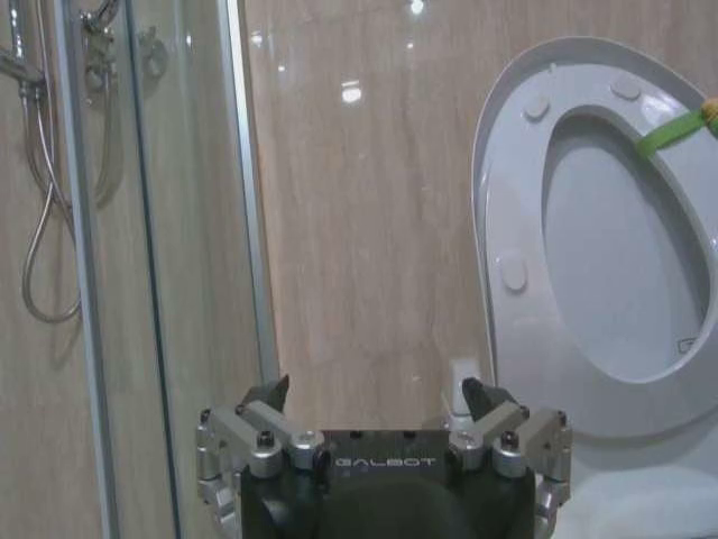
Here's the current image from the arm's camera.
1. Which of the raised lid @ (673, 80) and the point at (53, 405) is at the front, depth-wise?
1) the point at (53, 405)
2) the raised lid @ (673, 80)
2
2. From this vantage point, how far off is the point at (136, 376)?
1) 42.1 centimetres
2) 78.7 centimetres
1
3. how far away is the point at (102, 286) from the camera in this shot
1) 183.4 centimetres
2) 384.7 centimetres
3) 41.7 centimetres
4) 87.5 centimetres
3
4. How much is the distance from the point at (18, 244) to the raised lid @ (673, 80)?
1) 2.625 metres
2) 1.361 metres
2
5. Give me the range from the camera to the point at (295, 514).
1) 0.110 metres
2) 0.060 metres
1
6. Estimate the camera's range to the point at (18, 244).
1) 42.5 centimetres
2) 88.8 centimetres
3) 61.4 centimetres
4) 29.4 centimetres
2
